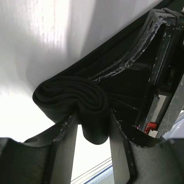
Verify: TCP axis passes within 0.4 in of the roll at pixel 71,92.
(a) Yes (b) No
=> b
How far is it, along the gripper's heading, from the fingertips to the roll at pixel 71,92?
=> 0.4 in
